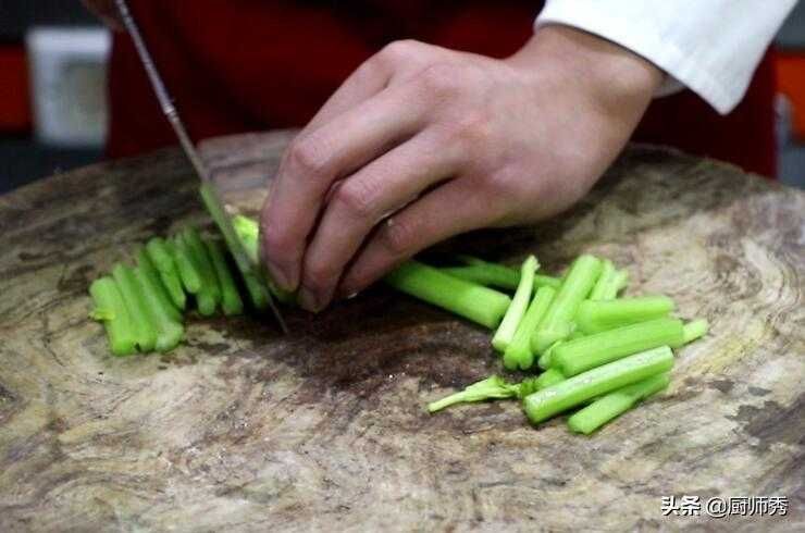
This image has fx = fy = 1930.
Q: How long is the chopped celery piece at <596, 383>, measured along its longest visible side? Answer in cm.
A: It's about 6 cm long.
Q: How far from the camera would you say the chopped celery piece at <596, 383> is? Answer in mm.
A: Around 798 mm.
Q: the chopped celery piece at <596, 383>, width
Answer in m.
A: Roughly 0.01 m.
